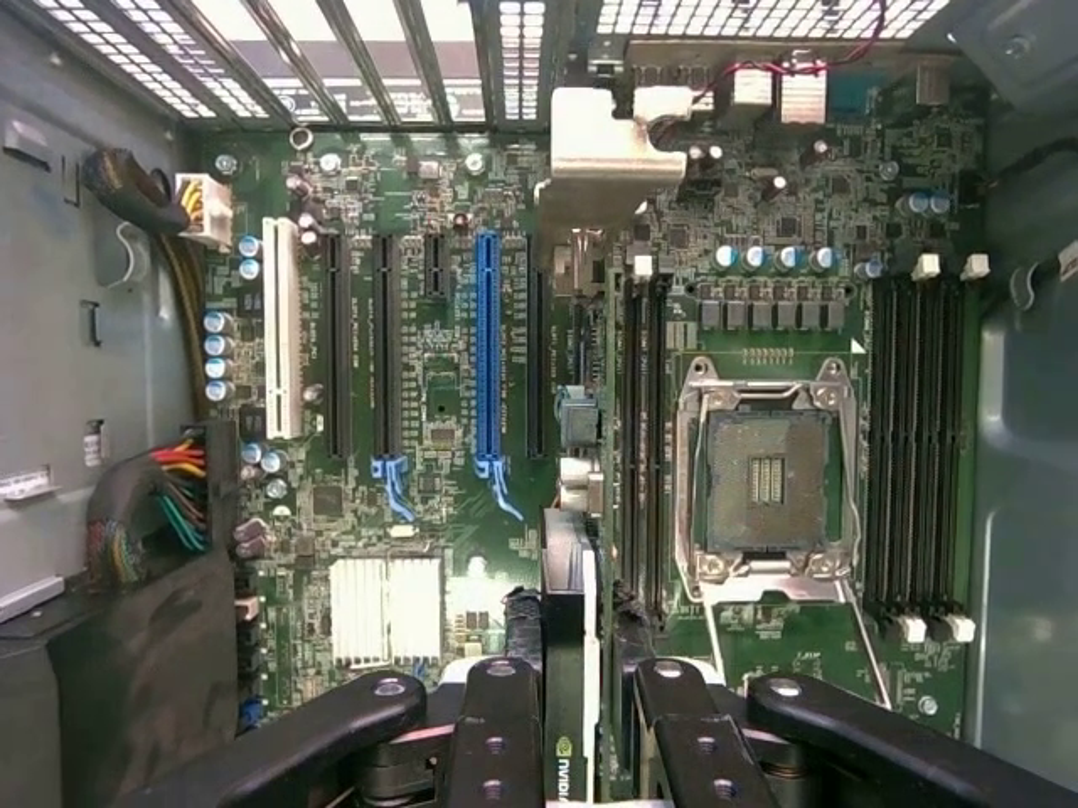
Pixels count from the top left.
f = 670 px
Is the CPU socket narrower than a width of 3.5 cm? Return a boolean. False
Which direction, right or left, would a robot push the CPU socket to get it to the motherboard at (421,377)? left
